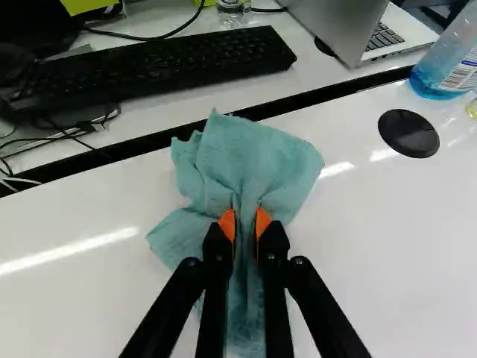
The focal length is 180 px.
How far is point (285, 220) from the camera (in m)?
0.186
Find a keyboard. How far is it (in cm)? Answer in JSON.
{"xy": [149, 68], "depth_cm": 26.3}
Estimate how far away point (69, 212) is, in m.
0.217
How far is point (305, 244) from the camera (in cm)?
20.4
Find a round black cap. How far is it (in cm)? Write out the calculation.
Pixel: (409, 134)
Edges: (379, 118), (438, 148)
Size in pixels = √((438 - 379)² + (148 - 118)²) = 66 px
True size ≈ 9.3 cm
Distance = focal length · true size / size in pixels = 180 · 9.3 / 66 = 25.4 cm
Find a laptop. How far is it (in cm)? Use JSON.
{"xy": [358, 30], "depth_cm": 26.0}
